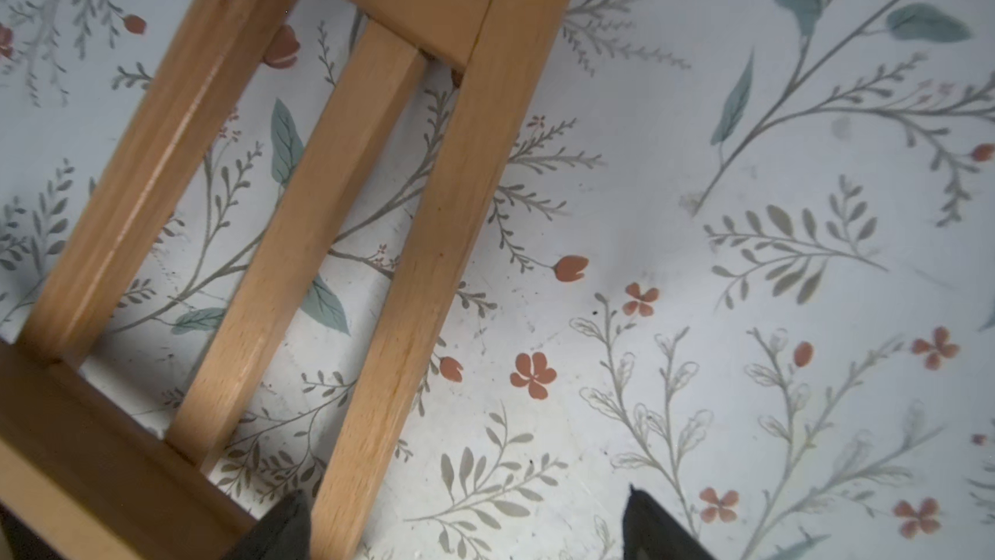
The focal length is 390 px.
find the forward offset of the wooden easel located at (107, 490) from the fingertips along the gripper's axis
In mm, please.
26

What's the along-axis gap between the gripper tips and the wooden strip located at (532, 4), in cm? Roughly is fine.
7

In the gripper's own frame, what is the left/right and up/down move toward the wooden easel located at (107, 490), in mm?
left by 123, then down by 26

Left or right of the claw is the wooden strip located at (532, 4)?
right

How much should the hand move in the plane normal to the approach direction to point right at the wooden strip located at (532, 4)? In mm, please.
right by 16, then up by 107

